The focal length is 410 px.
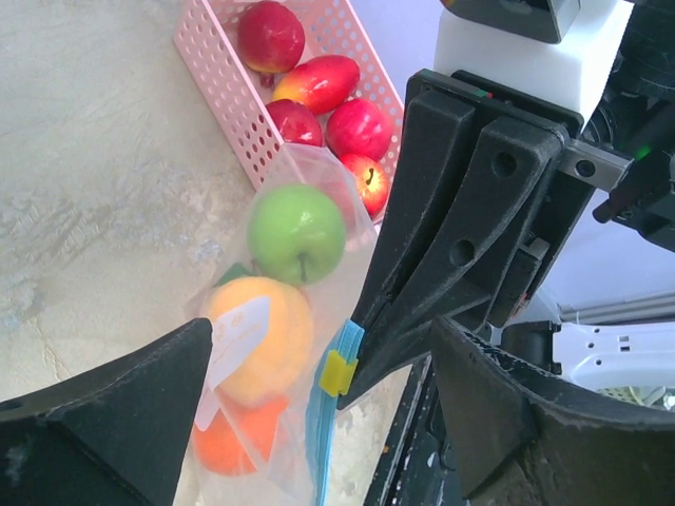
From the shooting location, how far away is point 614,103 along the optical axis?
0.599ft

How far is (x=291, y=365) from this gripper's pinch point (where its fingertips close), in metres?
0.144

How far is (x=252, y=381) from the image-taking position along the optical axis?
0.275 m

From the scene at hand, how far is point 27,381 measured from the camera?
0.278 metres

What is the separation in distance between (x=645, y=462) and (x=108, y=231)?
1.213 feet

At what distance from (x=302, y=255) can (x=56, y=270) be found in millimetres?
188

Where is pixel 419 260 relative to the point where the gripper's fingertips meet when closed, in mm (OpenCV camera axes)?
(37, -23, 9)

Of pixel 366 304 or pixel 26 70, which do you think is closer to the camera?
pixel 366 304

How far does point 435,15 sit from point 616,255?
48.4cm

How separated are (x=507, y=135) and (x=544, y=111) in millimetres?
21

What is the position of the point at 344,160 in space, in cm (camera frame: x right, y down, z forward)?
(0.2, -10.6, 45.3)

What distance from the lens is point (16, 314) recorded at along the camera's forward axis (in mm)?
284

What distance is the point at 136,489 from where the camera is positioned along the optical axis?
9.3 centimetres

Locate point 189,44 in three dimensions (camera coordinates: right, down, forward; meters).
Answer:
(-0.152, -0.209, 0.401)

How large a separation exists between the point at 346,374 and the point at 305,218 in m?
0.145

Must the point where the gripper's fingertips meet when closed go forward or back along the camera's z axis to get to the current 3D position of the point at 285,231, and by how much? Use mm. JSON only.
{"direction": "forward", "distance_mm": 136}

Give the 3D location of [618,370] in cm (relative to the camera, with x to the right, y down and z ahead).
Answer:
(26.9, 11.1, 39.6)

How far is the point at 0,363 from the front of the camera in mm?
272

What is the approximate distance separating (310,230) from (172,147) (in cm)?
19.8

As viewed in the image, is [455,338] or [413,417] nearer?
[455,338]

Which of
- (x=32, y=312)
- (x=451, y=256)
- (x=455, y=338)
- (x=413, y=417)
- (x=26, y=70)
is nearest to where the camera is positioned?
(x=455, y=338)

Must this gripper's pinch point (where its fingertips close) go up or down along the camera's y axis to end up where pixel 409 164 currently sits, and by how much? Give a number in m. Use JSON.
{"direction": "up", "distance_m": 0.057}

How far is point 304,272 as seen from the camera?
0.293 meters

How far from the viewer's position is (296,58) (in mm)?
458

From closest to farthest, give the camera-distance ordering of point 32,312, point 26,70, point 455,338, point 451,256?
point 455,338 → point 451,256 → point 32,312 → point 26,70

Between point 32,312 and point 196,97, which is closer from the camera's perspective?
point 32,312

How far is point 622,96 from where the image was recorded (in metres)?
0.180
